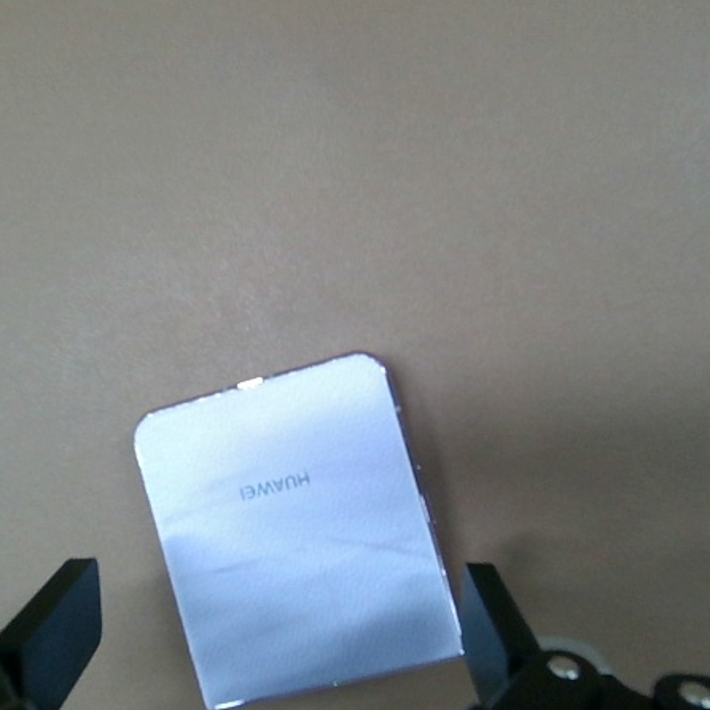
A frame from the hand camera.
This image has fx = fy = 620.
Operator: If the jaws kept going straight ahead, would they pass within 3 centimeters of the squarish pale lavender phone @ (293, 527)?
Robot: yes
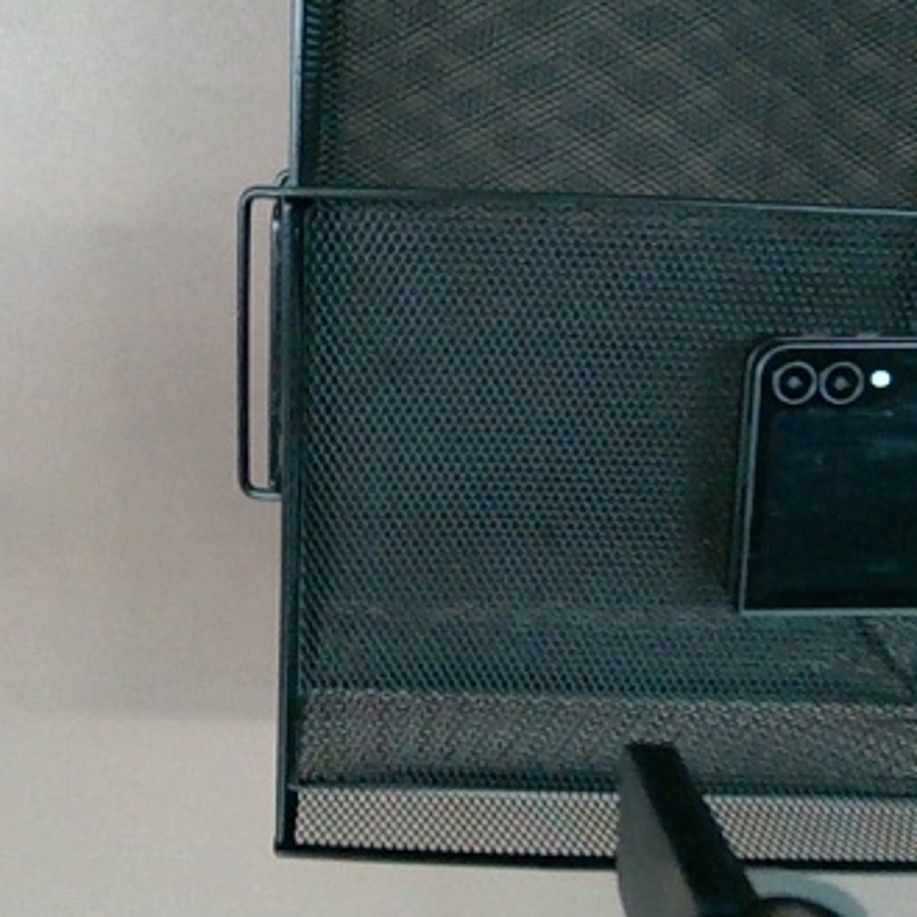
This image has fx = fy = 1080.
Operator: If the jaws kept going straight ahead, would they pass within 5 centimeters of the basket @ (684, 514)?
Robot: no
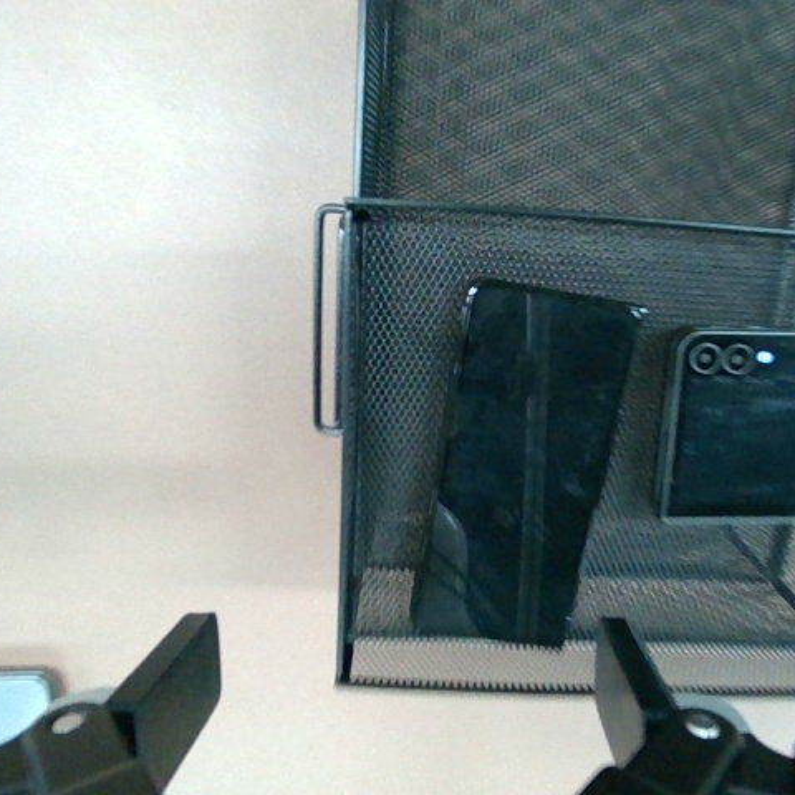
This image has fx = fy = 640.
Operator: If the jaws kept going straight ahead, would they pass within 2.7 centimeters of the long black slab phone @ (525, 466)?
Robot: no
